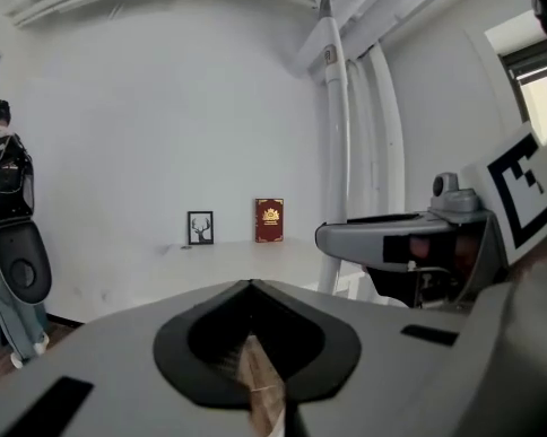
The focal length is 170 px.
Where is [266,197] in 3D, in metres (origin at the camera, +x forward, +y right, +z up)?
(1.069, -0.045, 0.134)

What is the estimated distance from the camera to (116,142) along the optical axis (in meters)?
0.693

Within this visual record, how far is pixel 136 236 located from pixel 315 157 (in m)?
1.287

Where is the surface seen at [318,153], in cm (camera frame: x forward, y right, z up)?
(116.3, 32.9, 46.0)

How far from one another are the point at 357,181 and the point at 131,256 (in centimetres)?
164.4

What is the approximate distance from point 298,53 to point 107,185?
1.508 m

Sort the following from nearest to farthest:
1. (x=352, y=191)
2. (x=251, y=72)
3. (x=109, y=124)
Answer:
1. (x=109, y=124)
2. (x=251, y=72)
3. (x=352, y=191)

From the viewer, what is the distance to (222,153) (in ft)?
3.069

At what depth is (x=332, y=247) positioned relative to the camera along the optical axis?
14.3 cm

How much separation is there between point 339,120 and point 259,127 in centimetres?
99.8

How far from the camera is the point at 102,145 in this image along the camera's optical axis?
657 mm

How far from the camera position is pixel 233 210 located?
1.009 meters

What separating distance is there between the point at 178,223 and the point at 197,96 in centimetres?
80.4

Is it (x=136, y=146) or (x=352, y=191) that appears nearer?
(x=136, y=146)

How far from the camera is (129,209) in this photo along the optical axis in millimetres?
785

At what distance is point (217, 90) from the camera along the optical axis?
861 millimetres

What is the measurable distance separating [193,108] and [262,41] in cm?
81.7

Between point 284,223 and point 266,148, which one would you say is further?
point 284,223

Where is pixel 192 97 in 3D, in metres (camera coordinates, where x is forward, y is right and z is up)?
(0.814, -0.483, 0.745)

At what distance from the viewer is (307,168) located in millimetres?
1148

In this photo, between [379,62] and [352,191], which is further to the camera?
[352,191]

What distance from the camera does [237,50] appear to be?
852mm

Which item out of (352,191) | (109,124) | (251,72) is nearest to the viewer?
(109,124)
